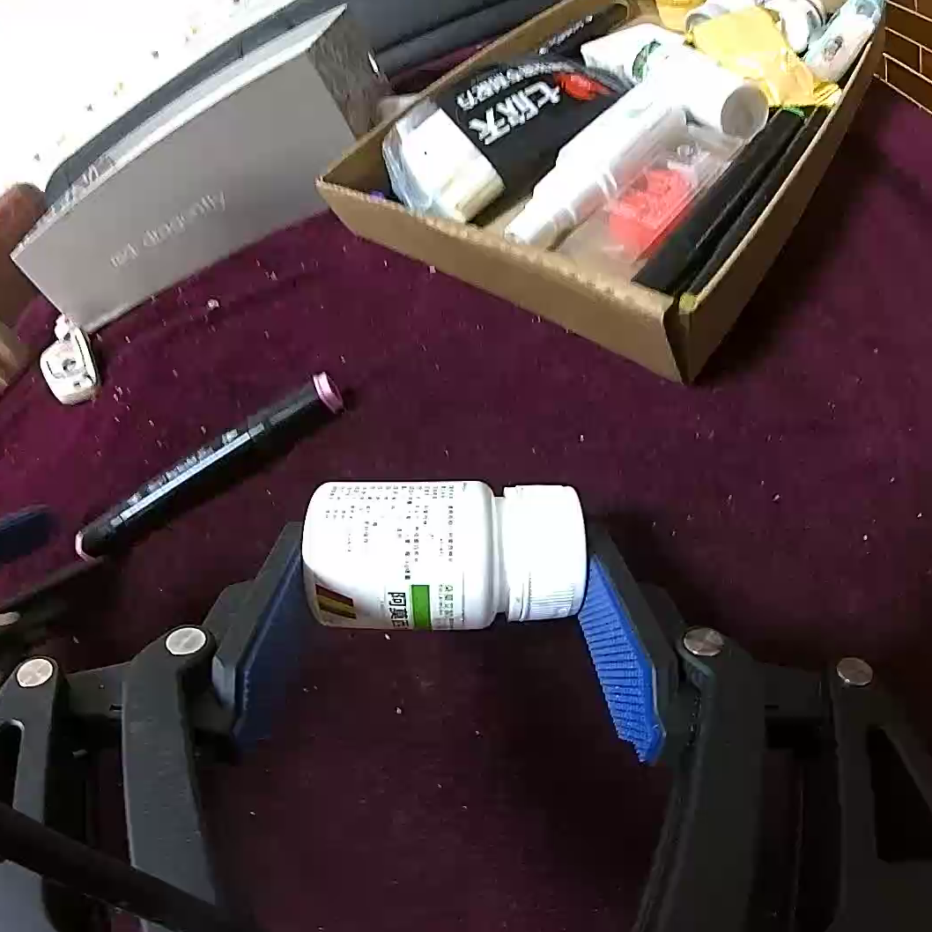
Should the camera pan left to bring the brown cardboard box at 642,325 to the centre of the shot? no
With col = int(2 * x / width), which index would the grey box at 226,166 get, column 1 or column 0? column 0
